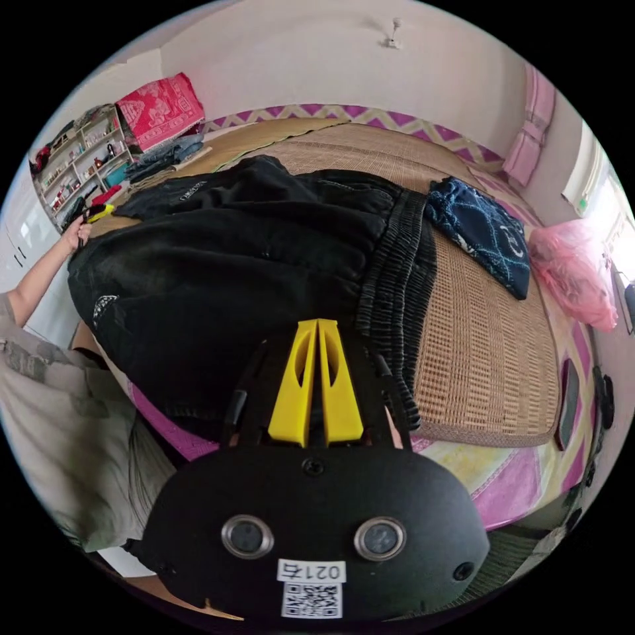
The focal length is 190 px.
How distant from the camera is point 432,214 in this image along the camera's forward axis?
13.01 inches

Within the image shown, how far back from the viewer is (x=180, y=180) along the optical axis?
1.481ft

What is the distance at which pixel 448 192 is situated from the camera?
341 millimetres

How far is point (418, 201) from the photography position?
328 mm

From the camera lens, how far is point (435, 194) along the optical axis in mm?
330

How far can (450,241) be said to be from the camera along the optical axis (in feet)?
1.09

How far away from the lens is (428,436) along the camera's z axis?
0.18 meters

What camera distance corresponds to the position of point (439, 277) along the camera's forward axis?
28.2cm
